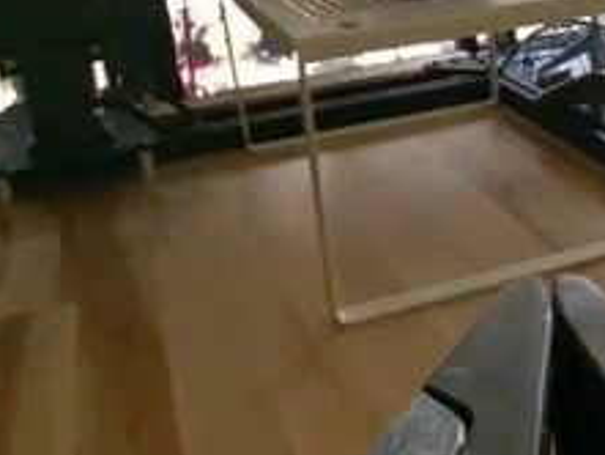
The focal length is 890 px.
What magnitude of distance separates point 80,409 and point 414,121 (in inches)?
16.70

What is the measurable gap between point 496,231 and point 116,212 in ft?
0.932

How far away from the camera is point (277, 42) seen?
1.523 ft

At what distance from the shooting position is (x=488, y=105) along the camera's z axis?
792mm

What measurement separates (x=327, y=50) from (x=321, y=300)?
0.153 meters

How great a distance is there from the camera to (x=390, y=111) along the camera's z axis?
80.1 centimetres

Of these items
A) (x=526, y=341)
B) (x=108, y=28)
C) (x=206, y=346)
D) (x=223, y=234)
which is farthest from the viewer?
(x=108, y=28)

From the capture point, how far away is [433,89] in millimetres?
802

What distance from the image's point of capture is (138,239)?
62.8 centimetres

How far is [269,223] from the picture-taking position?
61.9cm

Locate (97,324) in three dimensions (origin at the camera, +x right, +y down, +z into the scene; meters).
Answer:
(-0.110, 0.052, 0.526)

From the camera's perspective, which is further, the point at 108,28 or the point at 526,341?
the point at 108,28

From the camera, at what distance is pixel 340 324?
481mm

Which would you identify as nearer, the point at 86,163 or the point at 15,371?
the point at 15,371

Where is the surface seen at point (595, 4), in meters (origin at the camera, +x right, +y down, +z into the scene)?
(0.151, -0.116, 0.437)

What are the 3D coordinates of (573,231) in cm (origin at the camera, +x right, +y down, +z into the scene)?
(16.9, 0.3, 53.9)

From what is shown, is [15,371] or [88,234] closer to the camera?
[15,371]

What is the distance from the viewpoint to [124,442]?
0.422 meters

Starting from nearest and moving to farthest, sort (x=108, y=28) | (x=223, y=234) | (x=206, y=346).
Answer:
1. (x=206, y=346)
2. (x=223, y=234)
3. (x=108, y=28)

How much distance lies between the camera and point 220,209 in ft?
2.160

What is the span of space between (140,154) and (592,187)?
1.188 feet

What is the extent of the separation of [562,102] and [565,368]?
654 millimetres
